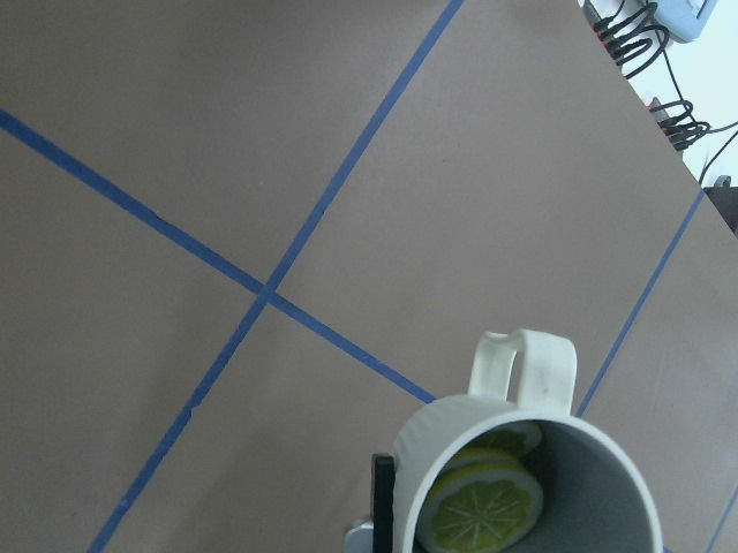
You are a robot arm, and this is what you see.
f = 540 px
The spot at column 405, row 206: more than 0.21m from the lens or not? Yep
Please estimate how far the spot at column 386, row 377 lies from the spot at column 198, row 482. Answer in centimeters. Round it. 18cm
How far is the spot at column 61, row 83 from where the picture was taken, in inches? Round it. 13in
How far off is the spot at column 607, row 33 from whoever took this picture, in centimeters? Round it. 64cm
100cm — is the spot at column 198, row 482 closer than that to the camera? Yep
